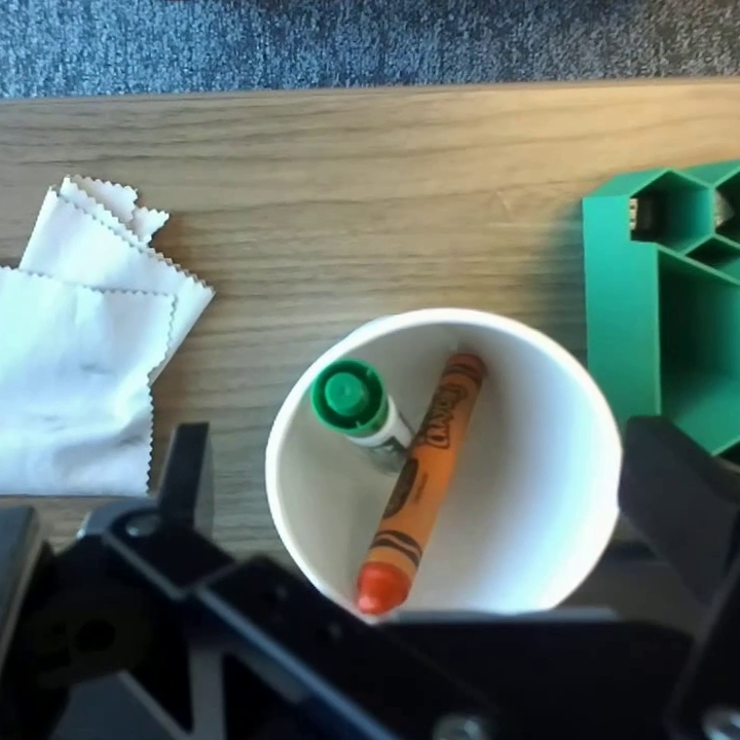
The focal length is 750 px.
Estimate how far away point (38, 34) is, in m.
0.989
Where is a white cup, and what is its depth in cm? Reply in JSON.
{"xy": [528, 512], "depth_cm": 22.4}
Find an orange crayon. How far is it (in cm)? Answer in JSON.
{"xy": [387, 571], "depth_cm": 20.0}
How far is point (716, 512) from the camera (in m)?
0.128
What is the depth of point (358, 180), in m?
0.288
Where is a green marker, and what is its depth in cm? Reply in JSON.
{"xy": [355, 409], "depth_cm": 18.1}
